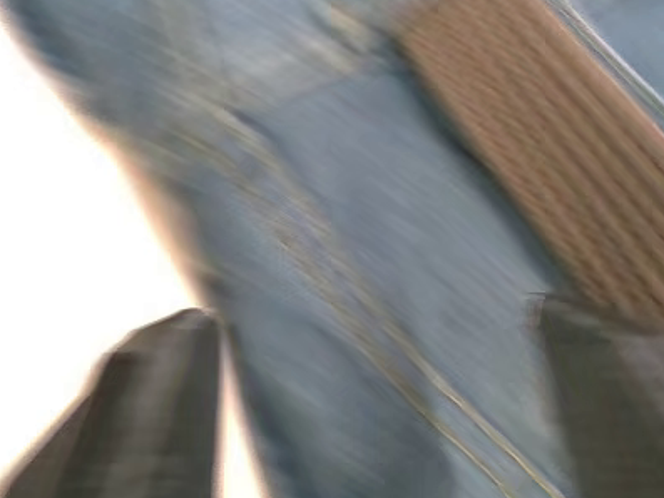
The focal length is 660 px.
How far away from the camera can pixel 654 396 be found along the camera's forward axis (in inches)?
2.58

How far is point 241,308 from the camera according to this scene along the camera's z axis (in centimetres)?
13.0

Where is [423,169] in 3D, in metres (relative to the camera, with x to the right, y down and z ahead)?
(0.020, -0.018, 0.147)

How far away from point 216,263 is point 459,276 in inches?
2.08

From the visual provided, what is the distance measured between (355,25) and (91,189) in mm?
80

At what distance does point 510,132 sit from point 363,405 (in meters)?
0.071

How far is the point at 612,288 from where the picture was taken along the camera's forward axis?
0.407ft

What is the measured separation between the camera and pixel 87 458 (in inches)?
2.42

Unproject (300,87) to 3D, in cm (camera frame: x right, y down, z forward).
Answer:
(-0.8, -4.0, 16.4)

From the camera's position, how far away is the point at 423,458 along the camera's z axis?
12.5 centimetres

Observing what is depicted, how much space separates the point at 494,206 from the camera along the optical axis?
142mm

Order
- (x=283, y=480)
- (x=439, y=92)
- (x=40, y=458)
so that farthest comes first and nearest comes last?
1. (x=439, y=92)
2. (x=283, y=480)
3. (x=40, y=458)

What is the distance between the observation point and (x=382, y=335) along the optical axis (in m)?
0.133

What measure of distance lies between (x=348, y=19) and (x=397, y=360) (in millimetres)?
90

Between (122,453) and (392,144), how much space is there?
4.09 inches

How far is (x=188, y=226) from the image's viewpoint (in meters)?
0.163

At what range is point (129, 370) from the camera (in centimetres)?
7.3

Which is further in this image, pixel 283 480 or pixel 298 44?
pixel 298 44

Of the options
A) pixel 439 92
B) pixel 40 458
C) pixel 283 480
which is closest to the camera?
pixel 40 458

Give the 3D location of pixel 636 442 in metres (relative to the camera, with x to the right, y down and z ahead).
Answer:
(0.031, 0.020, 0.066)

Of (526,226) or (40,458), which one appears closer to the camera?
(40,458)

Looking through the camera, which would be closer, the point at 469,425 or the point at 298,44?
the point at 469,425

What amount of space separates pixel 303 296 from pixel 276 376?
17 millimetres
